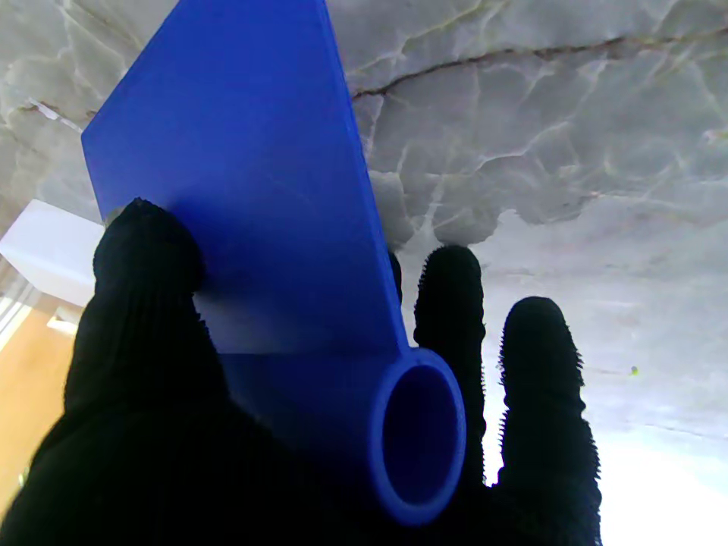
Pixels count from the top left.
What's the depth to the surface at (x=4, y=453)?
A: 360mm
B: 218mm
A
Can you tell how far the surface at (x=13, y=390) is from the camera?
A: 190mm
B: 390mm
B
the surface at (x=662, y=445) or the surface at (x=53, y=288) nearer to camera
A: the surface at (x=662, y=445)
B: the surface at (x=53, y=288)
B
What is the distance between the camera and the surface at (x=706, y=221)?
A: 106mm
B: 60mm
A
Not the pixel distance, the real one: how far is the surface at (x=53, y=288) from the surface at (x=706, y=221)?
A: 436mm
B: 266mm
B
distance camera the surface at (x=550, y=36)
A: 40mm
B: 296mm
C: 78mm
D: 152mm
C
Depth estimate for the surface at (x=669, y=130), please.
A: 88mm
B: 153mm
C: 51mm
A
Work out how far the surface at (x=669, y=130) is from the surface at (x=13, y=390).
A: 535mm
B: 1116mm
A
